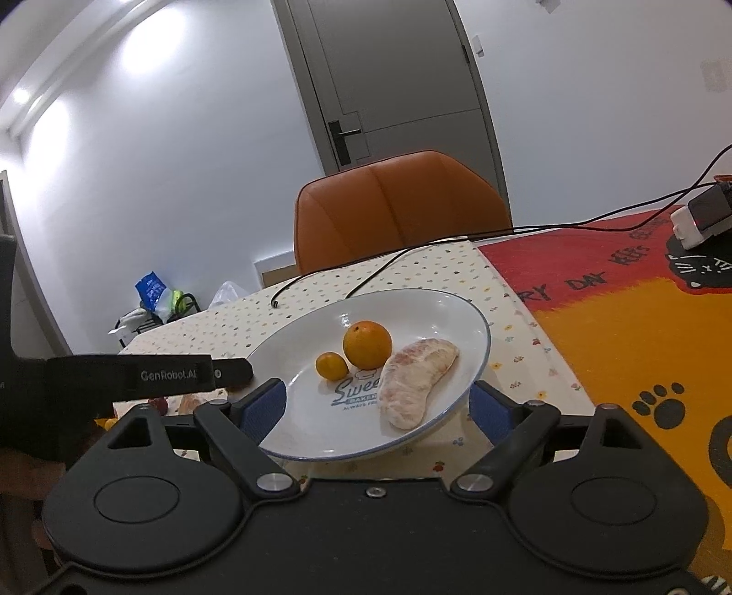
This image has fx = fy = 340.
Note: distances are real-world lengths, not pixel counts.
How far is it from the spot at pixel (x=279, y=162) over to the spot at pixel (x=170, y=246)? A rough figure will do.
roughly 0.8 m
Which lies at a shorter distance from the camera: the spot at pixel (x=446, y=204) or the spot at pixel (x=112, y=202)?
The spot at pixel (x=446, y=204), by the look of it.
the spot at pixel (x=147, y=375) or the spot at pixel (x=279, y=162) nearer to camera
Should be the spot at pixel (x=147, y=375).
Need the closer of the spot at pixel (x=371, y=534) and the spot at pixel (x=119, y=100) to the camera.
That would be the spot at pixel (x=371, y=534).
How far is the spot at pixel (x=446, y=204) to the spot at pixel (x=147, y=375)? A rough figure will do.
It comes to 0.7 m.
